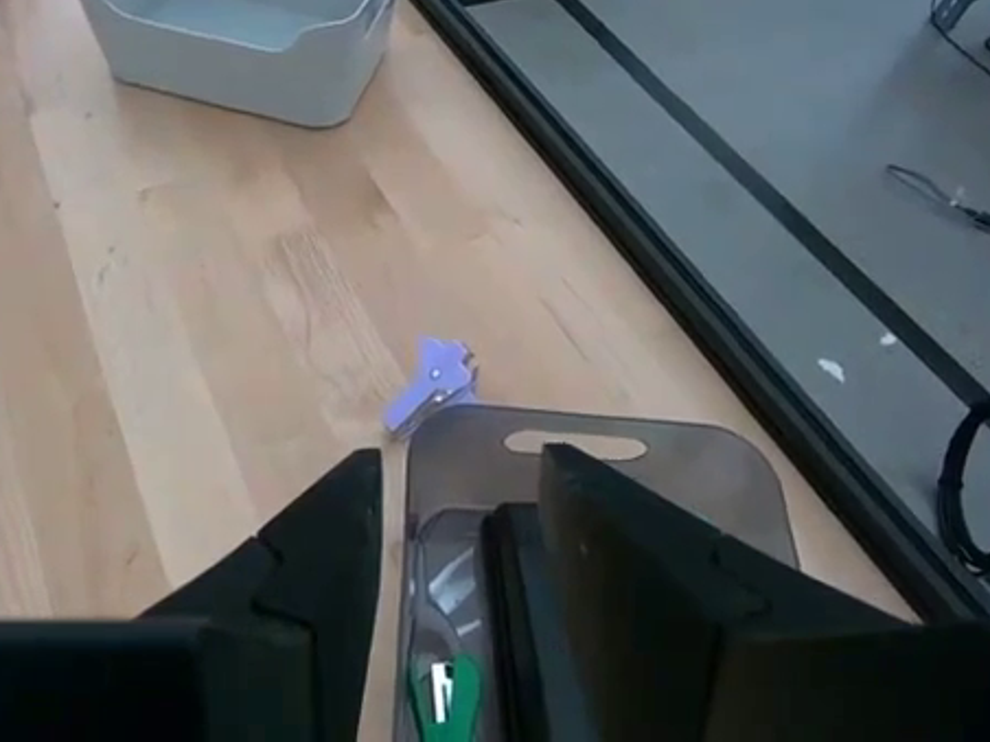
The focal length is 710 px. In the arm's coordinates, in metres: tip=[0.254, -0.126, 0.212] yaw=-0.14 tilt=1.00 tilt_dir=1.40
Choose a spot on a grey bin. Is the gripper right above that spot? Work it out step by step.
Grey bin: at (248, 62)
Where the gripper would land: (393, 723)
Error right in the picture: about -0.093 m
Error up in the picture: about 0.359 m
Picture right, in the arm's axes = (cos(yaw), sin(yaw)) = (cos(-0.14), sin(-0.14)) = (0.990, -0.140)
Picture up, in the arm's axes = (-sin(yaw), cos(yaw)) = (0.140, 0.990)
Move = error right * picture right + error up * picture up = -0.093 * (0.990, -0.140) + 0.359 * (0.140, 0.990) = (-0.042, 0.368) m
New position = tip + move = (0.254, -0.126) + (-0.042, 0.368) = (0.212, 0.242) m
Length of the move = sqrt((-0.042)^2 + 0.368^2) = 0.370 m
Lined up (within 0.02 m)? 0.370 >= 0.02, so no
